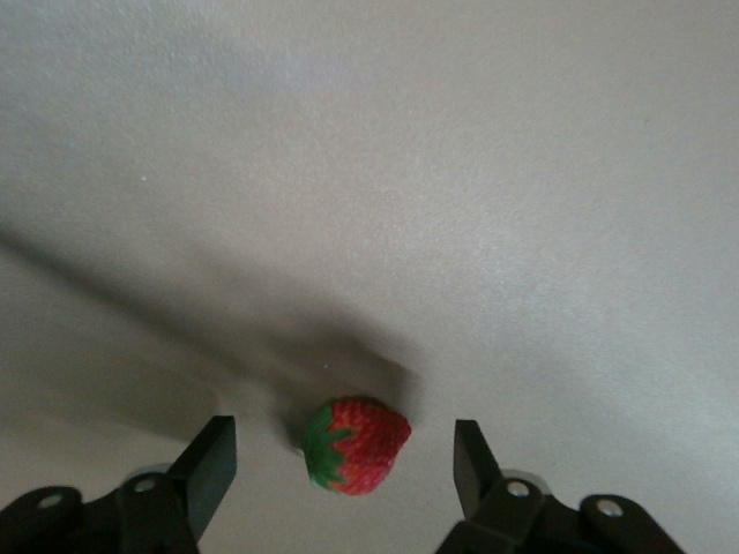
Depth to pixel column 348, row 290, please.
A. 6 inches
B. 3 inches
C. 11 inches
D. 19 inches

A

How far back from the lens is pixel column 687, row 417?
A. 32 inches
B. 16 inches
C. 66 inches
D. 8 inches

D

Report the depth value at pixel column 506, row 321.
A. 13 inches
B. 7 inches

B

